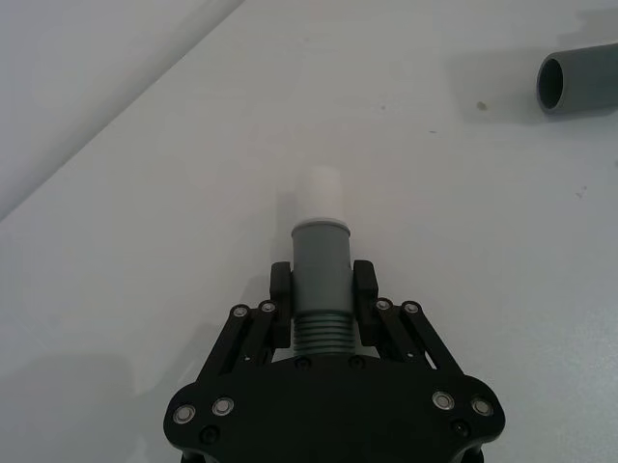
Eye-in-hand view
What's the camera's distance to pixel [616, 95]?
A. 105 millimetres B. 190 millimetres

B

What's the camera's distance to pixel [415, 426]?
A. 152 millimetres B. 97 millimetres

B

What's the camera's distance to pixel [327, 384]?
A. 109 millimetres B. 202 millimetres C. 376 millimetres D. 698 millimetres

A

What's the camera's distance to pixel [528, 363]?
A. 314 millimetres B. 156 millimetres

B

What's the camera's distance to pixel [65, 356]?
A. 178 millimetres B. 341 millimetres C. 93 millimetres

A

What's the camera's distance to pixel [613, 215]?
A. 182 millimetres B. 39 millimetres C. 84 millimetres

A

